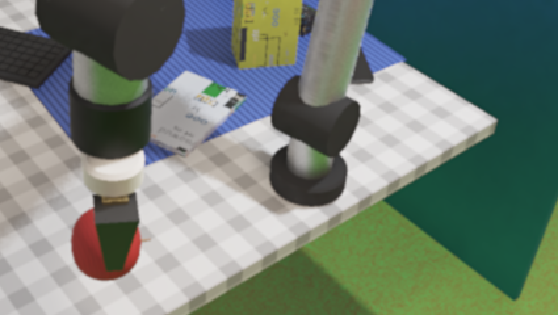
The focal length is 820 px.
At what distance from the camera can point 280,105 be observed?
109.0cm

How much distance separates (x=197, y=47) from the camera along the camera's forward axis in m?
1.432

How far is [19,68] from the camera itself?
131.9cm

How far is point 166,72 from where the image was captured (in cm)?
136.8

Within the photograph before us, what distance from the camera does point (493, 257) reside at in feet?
6.292

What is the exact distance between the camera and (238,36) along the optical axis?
1.366 m

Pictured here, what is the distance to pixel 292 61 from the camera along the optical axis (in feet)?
4.613

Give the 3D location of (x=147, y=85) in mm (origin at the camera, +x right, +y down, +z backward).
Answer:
(-114, -62, -702)

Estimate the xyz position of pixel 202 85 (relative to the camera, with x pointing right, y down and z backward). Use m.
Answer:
(-0.124, -0.117, -1.331)

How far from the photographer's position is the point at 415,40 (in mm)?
1820

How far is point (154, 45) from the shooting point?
64.7 cm
